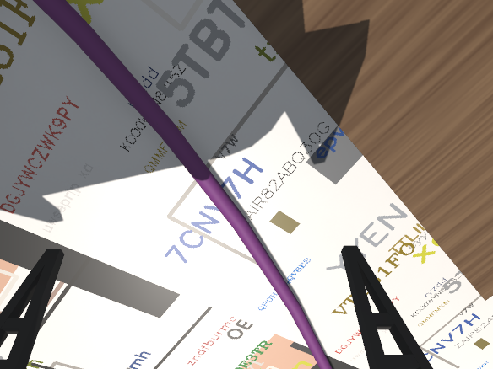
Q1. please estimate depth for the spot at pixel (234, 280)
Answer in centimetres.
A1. 17.1

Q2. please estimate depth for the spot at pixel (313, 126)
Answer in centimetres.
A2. 14.3

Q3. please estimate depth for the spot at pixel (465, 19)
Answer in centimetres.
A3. 13.7

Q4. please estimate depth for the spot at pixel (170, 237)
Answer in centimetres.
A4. 15.1

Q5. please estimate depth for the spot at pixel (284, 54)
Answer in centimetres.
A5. 12.6

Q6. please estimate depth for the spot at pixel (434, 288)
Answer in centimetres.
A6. 21.1

